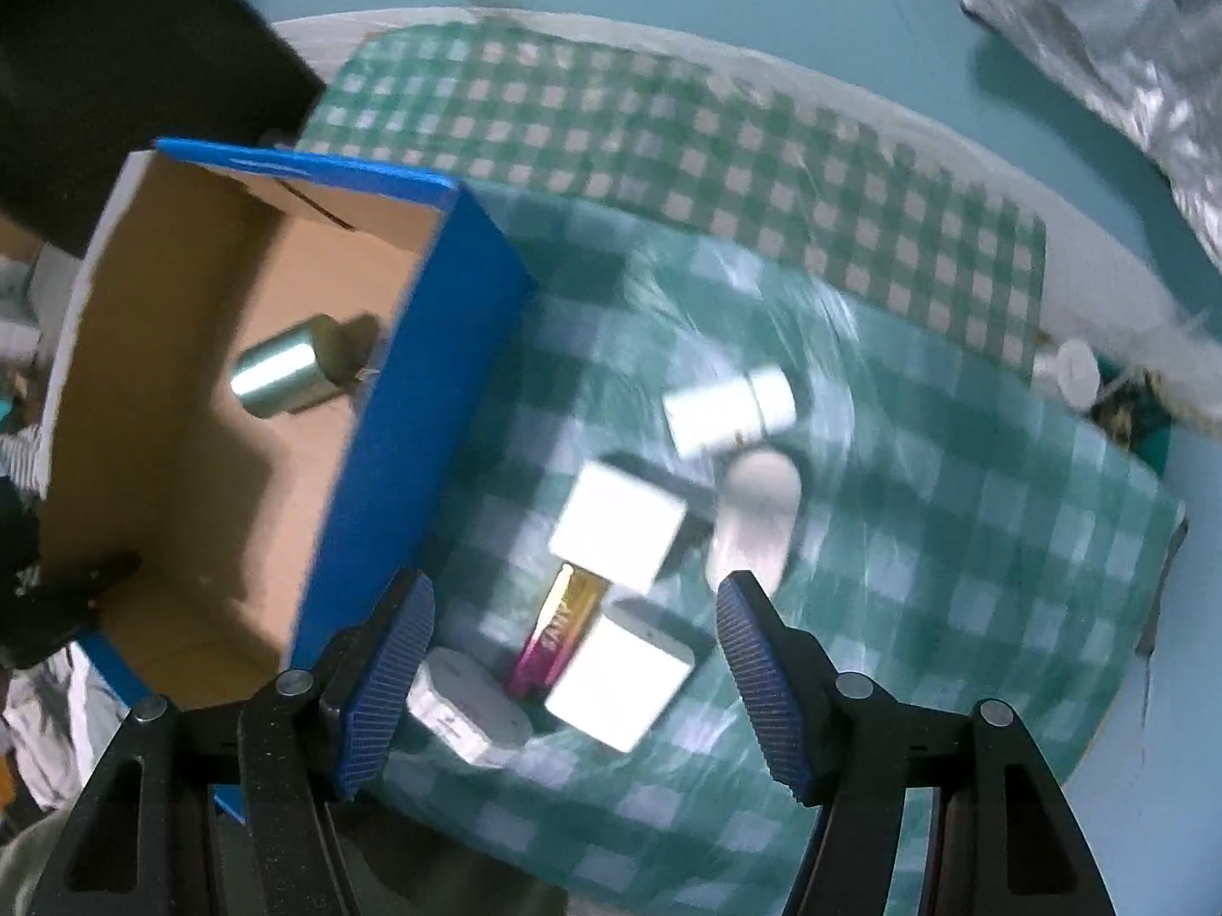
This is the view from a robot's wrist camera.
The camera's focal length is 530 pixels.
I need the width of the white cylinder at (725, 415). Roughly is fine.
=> roughly 3 centimetres
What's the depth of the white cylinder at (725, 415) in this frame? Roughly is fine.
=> roughly 23 centimetres
